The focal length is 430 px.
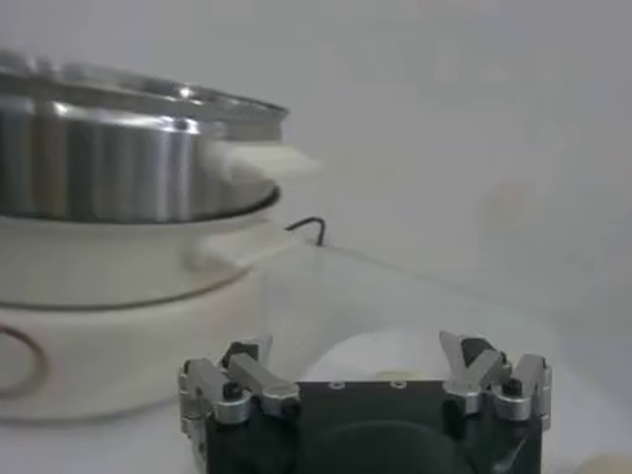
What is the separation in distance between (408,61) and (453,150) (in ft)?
0.454

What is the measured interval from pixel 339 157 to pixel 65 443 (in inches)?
19.27

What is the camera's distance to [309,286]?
54.2 centimetres

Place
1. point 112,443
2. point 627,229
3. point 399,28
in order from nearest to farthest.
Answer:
point 112,443 → point 627,229 → point 399,28

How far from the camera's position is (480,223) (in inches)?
22.49

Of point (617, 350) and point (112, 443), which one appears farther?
point (617, 350)

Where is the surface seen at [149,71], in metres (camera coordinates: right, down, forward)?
(-0.293, -0.292, 0.768)

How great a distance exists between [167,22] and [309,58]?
277 millimetres

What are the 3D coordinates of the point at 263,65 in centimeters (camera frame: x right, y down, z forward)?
(-8.3, -27.2, 68.0)

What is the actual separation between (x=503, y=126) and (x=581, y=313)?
26.6cm

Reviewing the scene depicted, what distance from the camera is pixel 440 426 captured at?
0.447ft

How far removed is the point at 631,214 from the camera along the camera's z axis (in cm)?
49.4

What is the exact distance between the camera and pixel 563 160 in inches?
20.37

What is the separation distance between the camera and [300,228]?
68.6 cm

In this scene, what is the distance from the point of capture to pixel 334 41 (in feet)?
2.053

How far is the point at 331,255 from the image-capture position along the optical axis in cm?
64.8

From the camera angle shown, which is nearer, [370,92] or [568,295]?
[568,295]

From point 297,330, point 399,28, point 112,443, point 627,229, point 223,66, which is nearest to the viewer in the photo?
point 112,443

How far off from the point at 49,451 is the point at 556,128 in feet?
1.937

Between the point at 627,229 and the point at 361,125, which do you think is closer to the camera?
the point at 627,229

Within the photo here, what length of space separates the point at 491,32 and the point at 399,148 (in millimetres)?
185

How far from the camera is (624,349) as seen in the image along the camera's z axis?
1.708 feet

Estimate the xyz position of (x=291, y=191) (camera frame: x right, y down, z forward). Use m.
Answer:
(-0.038, -0.073, 0.684)
